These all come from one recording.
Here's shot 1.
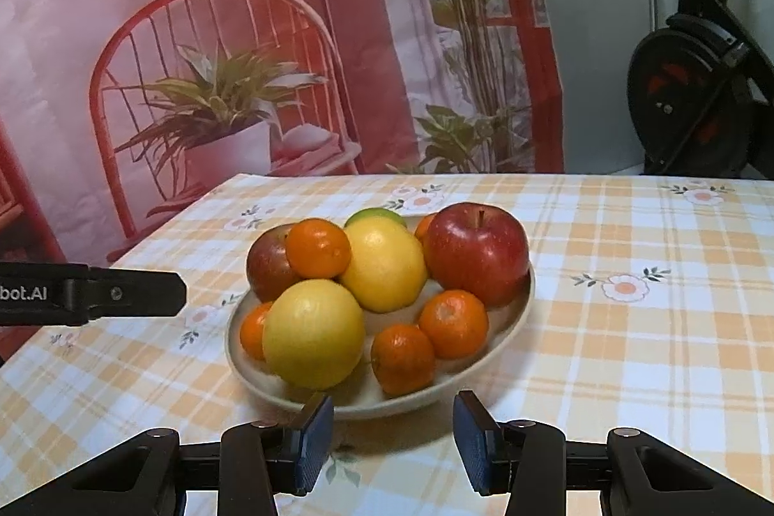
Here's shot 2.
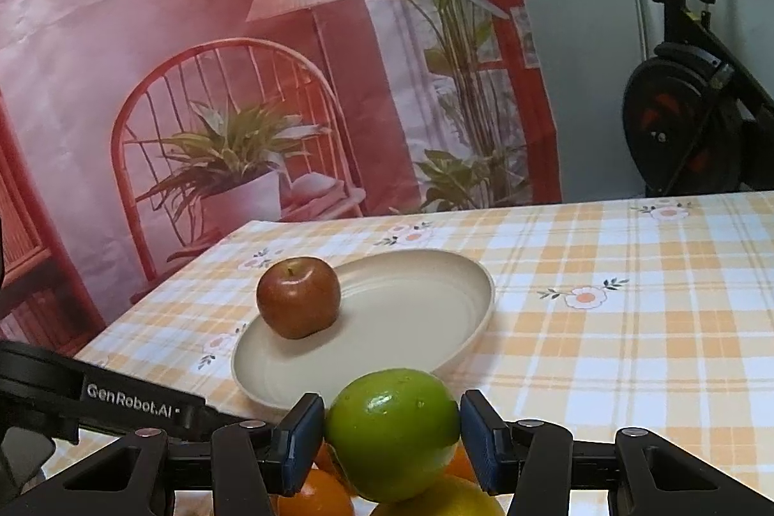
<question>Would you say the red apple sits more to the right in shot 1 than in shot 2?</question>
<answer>Yes</answer>
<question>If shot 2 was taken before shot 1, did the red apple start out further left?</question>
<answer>Yes</answer>
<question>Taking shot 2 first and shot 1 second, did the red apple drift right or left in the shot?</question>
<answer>Right</answer>
